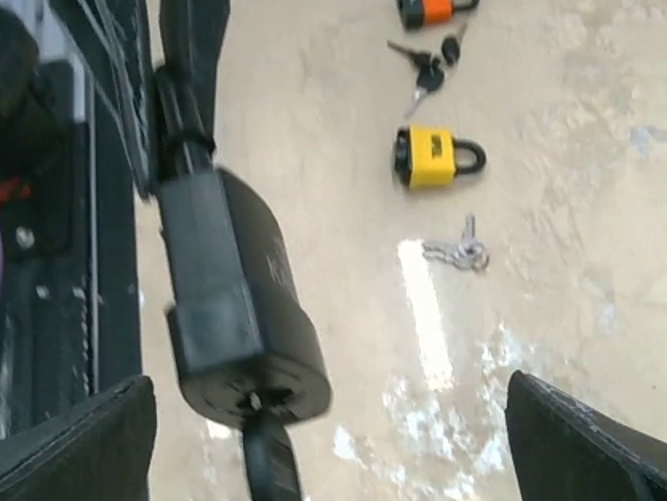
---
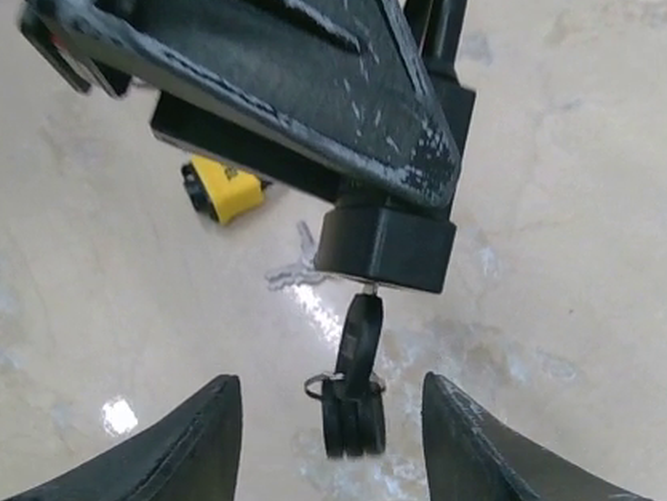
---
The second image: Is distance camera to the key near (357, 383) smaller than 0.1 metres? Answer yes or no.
No.

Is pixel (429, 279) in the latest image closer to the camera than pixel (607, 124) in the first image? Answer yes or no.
Yes.

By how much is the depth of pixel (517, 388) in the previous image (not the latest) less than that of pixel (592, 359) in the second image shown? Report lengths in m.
0.226 metres.

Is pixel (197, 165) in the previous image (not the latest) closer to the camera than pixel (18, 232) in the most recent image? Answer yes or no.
Yes.

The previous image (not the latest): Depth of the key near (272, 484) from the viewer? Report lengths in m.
0.126 metres.

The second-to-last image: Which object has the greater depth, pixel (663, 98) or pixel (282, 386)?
Pixel (663, 98).

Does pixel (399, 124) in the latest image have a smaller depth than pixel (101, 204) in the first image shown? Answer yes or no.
Yes.

